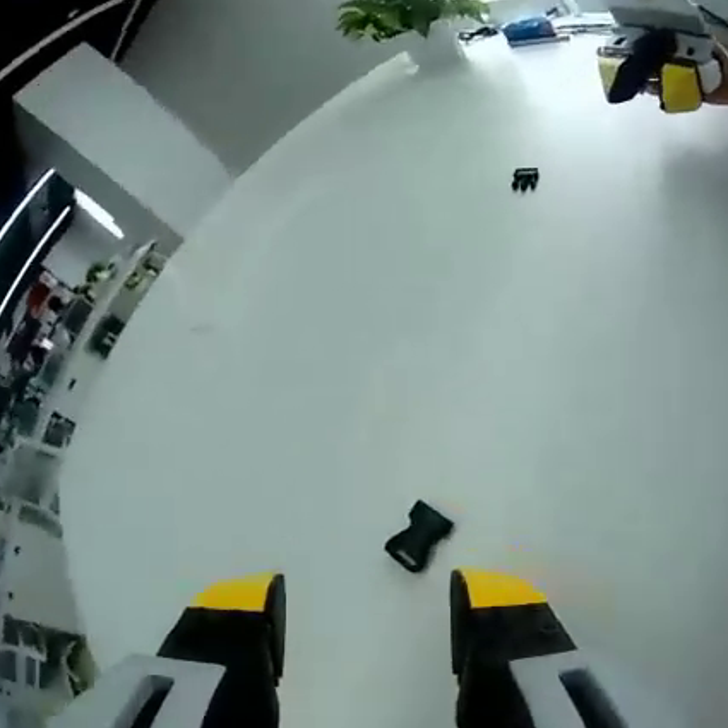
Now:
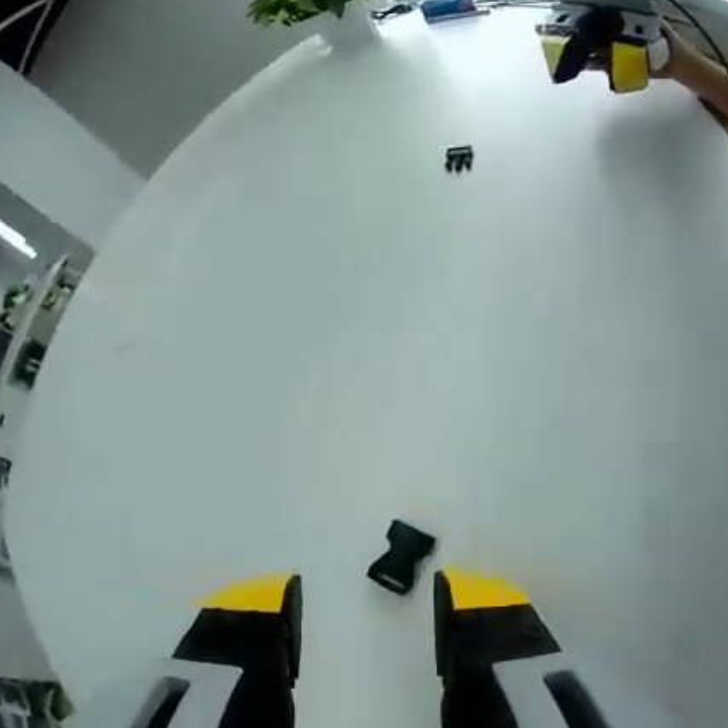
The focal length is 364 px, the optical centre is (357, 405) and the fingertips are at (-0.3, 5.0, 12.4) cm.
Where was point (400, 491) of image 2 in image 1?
[430, 475]
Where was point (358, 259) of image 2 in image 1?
[424, 265]
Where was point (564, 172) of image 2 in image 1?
[626, 196]
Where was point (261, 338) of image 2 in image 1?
[326, 330]
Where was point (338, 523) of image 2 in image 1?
[367, 498]
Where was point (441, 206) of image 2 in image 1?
[506, 221]
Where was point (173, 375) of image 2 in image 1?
[241, 358]
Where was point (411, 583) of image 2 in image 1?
[426, 562]
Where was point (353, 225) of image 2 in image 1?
[424, 234]
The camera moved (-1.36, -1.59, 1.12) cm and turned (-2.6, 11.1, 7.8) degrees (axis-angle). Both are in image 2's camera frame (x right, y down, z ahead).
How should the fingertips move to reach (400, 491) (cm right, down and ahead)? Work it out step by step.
Match in image 1: (430, 475)
Lens distortion: small
Corrected for the turn = (430, 475) rotated by (2.6, -11.1, -7.8) degrees = (366, 451)
Shift in y = 451 - 491 = -40 px
Pixels from centre = 451 - 405 = 46 px
Depth = (focal length * move down - pixels from centre * move ahead) / shift = (364 * (-1.59) - 46 * 1.12) / (-40) = (-578.76 - 51.52) / (-40) = -630.28 / (-40) = 15.8 cm
Right of the camera = (x - centre x) * depth / focal length = (400 - 357) * 15.8 / 364 = 1.9 cm
Down from the camera = (y - centre y) * depth / focal length = (491 - 405) * 15.8 / 364 = 3.7 cm
From the fingertips = (right, down, depth) - fingertips = (1.9, 3.7, 15.8) - (-0.3, 5.0, 12.4) = (2.2, -1.3, 3.4) cm
Between the fingers? no
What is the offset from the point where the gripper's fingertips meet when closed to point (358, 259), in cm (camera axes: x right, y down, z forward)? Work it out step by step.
Match in image 1: (424, 265)
Lens distortion: too large to triangulate
Depth ~ 22.5 cm
Right of the camera ~ 0.1 cm
Down from the camera ~ -9.6 cm
From the fingertips = (right, down, depth) - fingertips = (0.1, -9.6, 22.5) - (-0.3, 5.0, 12.4) = (0.4, -14.6, 10.1) cm
Between the fingers? no
